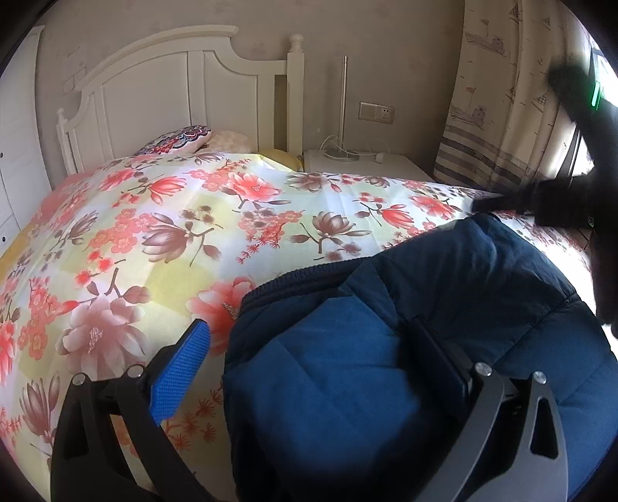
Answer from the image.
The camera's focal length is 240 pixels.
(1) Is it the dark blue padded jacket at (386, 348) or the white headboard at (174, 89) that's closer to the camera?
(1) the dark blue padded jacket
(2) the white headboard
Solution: 1
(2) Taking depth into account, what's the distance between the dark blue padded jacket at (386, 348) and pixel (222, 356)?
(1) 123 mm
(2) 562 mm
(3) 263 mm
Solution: 1
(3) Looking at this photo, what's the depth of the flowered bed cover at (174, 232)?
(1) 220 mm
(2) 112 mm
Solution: 1
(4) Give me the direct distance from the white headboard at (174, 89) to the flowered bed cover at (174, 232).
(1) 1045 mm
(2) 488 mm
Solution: 1
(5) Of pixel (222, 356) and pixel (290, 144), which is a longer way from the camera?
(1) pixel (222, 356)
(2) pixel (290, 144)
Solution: 2
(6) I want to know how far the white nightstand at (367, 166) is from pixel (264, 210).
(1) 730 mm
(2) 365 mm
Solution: 1
